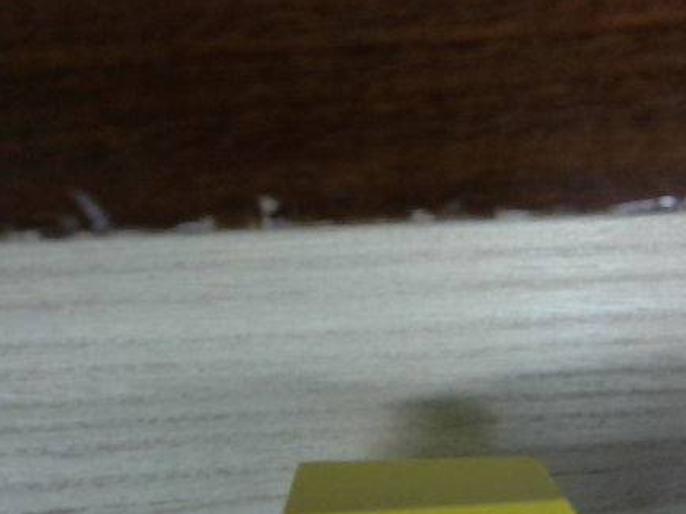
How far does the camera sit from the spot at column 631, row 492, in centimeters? It's about 18.2 cm away.
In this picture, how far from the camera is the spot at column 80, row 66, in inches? 3.4 in, roughly.
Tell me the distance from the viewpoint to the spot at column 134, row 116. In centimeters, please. Somewhere near 8.7 cm.
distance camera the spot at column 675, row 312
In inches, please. Estimated at 7.1 in.
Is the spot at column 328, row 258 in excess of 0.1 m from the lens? Yes
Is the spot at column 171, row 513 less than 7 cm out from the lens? No
